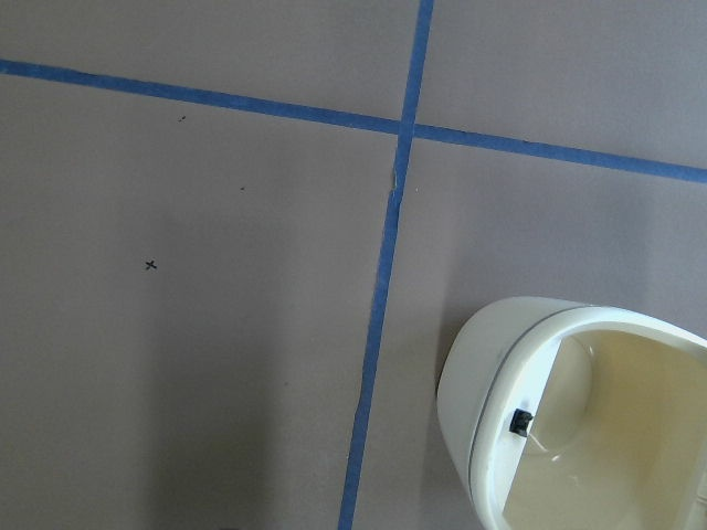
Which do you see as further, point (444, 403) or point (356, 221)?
point (356, 221)

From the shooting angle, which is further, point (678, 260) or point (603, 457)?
point (678, 260)

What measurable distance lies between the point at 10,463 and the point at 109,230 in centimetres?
18.3

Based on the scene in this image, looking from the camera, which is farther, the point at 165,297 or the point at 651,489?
the point at 165,297

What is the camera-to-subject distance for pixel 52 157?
362 millimetres

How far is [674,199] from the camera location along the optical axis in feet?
1.230

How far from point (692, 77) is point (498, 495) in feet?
1.084

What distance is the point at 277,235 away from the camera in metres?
0.367

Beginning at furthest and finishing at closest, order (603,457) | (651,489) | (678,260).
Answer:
(678,260) > (603,457) > (651,489)

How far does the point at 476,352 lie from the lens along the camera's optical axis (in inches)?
11.70

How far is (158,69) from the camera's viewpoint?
1.190 feet

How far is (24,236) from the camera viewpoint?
1.188 feet

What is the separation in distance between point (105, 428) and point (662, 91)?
0.473 metres

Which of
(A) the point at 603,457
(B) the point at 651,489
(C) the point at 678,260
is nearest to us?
(B) the point at 651,489

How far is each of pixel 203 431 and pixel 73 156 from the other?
217 mm

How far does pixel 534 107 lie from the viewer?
0.370m

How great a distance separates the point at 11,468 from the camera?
0.366 m

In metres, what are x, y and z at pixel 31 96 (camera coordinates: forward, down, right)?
(0.361, -0.118, -0.229)

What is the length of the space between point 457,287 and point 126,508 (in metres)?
0.289

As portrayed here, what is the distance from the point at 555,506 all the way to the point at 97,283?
348 mm

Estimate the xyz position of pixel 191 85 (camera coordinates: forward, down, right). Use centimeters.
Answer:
(36.3, -12.7, -11.6)

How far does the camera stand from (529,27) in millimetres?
369

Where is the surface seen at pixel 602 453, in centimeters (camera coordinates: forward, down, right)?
(35.3, 13.2, 17.2)
